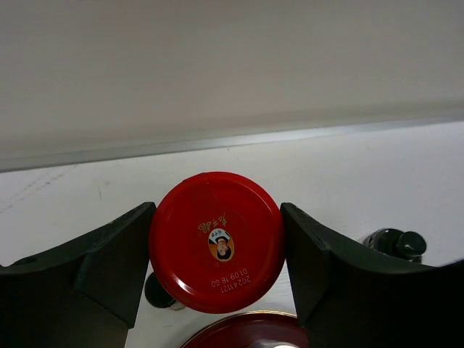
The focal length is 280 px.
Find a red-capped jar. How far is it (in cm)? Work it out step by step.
Pixel: (218, 246)
Edge pixels: (216, 172), (216, 312)
Span in the image = 312 - 172 = 140 px
Physical span ≈ 6.5 cm
Distance from the camera = focal length * physical span / span in the image = 280 * 6.5 / 140 = 13.0 cm
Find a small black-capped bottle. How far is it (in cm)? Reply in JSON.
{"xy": [407, 246], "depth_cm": 28.1}
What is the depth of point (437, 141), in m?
0.512
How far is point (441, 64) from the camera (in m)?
0.428
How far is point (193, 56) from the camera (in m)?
0.365
